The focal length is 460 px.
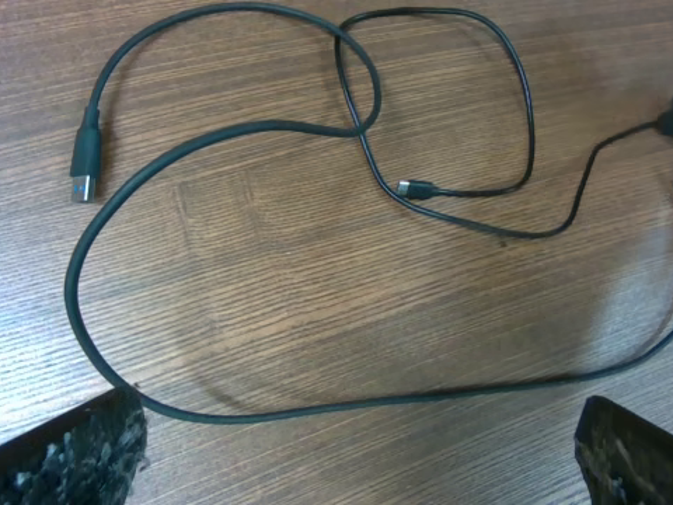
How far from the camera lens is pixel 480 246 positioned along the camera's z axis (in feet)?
0.898

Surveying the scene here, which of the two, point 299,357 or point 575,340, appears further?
point 575,340

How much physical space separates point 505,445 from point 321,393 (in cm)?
11.0

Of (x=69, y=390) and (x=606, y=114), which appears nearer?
(x=69, y=390)

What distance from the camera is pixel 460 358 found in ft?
0.847

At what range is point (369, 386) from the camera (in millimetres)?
248

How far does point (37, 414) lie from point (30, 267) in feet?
0.233

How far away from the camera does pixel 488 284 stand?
270 mm

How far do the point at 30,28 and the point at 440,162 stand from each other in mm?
242

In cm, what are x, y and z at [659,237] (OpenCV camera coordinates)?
(22.2, -1.0, 29.6)

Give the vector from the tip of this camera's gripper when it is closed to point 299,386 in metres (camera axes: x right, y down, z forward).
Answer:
(-0.025, 0.037, 0.147)

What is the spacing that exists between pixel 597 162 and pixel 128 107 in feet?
0.977

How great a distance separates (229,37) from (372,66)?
88 millimetres

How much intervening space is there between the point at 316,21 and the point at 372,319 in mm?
187

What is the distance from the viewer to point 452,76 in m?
0.295

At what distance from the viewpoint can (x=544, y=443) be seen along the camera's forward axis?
0.840 feet

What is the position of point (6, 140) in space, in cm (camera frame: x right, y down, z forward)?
(-17.0, -5.8, 24.4)

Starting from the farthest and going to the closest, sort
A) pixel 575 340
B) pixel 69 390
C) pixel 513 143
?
pixel 513 143 → pixel 575 340 → pixel 69 390

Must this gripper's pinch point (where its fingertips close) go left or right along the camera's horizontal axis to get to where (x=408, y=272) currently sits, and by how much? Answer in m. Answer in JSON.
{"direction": "right", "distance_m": 0.037}

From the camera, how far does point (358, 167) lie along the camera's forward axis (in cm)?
27.1

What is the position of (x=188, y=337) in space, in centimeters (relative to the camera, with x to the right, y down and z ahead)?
(-7.5, 4.4, 23.9)

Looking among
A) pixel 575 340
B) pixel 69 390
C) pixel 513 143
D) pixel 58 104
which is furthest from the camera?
pixel 513 143

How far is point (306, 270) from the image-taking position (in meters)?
0.255

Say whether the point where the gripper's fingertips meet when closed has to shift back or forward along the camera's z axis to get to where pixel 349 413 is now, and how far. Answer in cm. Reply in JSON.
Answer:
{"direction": "forward", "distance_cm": 14.8}

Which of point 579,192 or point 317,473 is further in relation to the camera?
point 579,192

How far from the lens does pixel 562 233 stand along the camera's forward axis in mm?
285

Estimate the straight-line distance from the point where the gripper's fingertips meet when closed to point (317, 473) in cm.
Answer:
16.2
